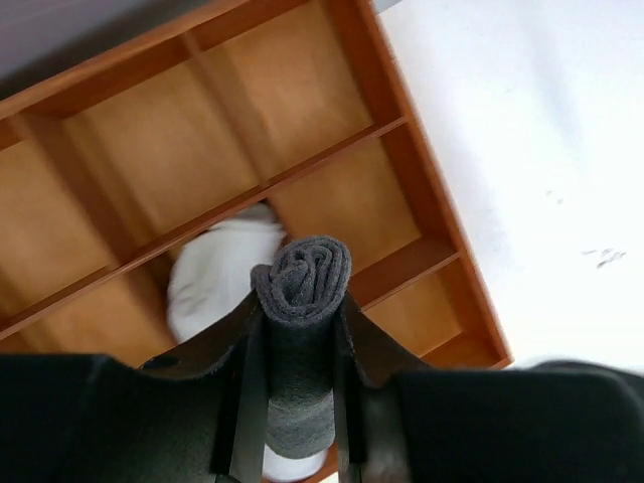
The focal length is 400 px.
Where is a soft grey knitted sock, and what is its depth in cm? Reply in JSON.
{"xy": [303, 289], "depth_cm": 12.8}
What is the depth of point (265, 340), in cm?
11.1
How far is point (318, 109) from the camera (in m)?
0.231
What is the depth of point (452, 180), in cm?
27.5
